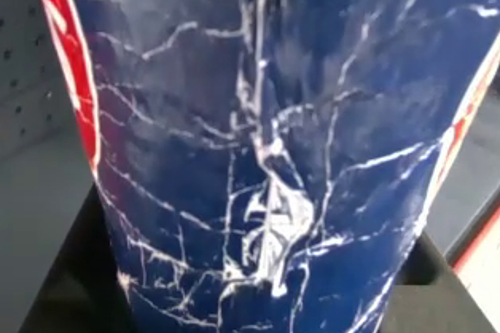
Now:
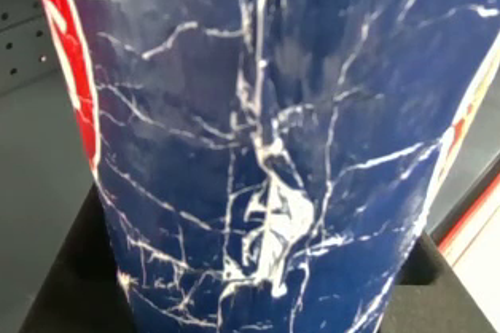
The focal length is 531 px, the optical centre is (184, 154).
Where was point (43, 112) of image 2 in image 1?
[53, 170]
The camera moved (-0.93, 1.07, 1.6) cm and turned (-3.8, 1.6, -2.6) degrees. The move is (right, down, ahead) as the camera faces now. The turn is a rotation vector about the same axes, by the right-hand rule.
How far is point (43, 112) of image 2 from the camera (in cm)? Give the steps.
Match in image 1: (53, 170)
Lens distortion: small
With the camera's turn undone = (53, 170) rotated by (3.8, -1.6, 2.6) degrees = (37, 128)
Parallax in y = 128 - 112 = 16 px
Pixels from centre = 128 - 154 = -26 px
Depth = (focal length · move down - pixels from centre · move ahead) / parallax = (531 · 1.07 - (-26) · 1.6) / 16 = (568.17 - (-41.6)) / 16 = 609.77 / 16 = 38.1 cm
